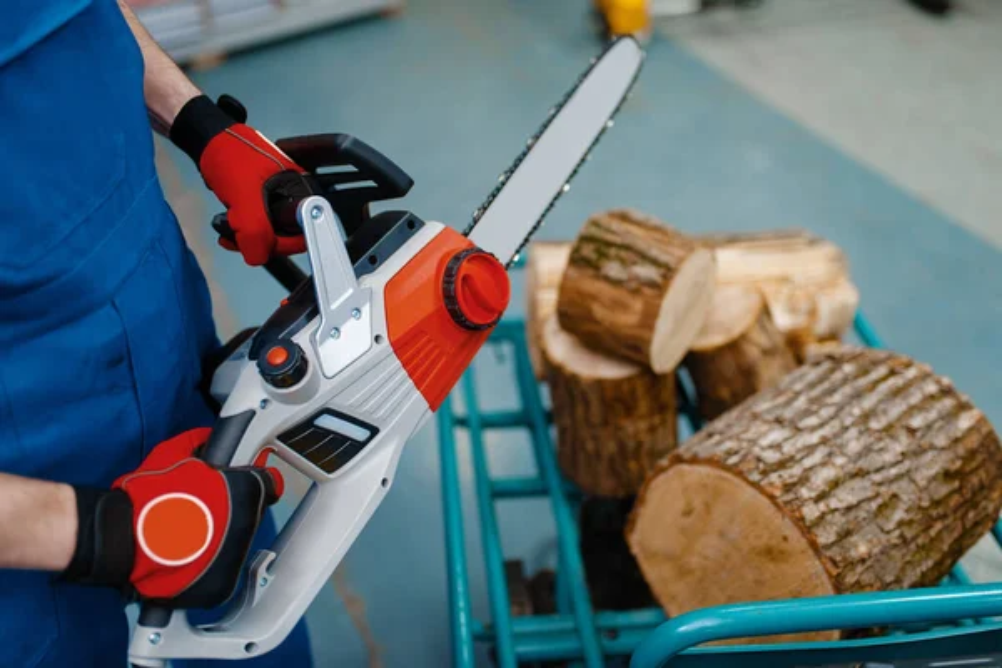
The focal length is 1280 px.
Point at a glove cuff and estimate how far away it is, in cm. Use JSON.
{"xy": [102, 538], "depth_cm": 94.8}
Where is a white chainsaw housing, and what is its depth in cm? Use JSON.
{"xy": [276, 411], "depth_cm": 106.1}
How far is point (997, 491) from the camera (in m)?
1.355
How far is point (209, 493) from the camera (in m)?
0.987
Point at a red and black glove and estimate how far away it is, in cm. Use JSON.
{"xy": [172, 526], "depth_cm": 96.9}
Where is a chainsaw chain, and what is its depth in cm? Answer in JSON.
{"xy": [533, 142], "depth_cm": 131.1}
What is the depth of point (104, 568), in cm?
94.8
